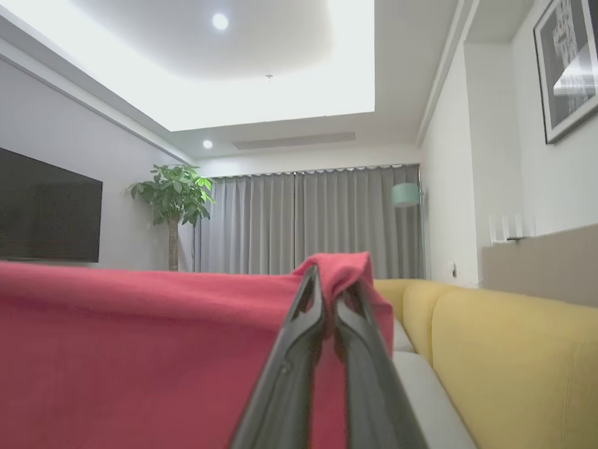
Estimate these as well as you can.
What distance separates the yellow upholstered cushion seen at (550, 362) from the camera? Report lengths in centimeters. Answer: 45.8 cm.
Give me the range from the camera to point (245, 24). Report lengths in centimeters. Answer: Estimated at 226.2 cm.
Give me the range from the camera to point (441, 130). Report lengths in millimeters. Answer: 2500 mm or so.
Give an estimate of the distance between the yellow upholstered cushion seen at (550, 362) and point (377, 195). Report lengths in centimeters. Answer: Estimated: 333.8 cm.
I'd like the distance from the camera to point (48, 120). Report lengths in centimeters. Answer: 249.6 cm, roughly.
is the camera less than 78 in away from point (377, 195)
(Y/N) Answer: N
